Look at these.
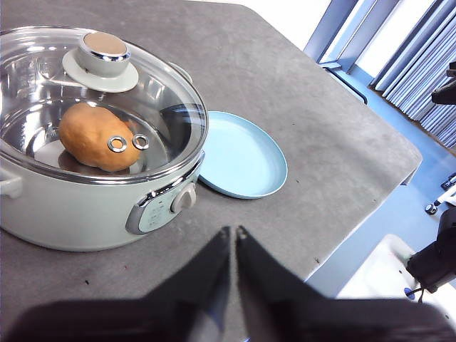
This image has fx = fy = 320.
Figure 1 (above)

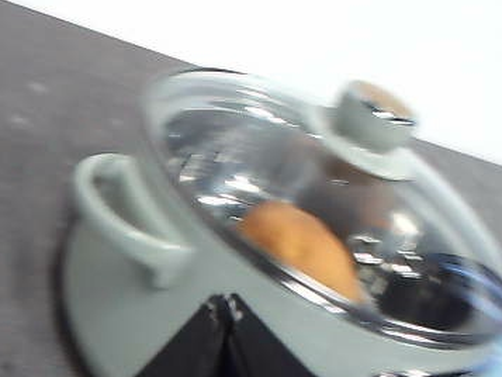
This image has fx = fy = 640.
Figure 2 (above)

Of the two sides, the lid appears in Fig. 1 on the left.
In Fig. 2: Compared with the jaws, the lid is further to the right in the image.
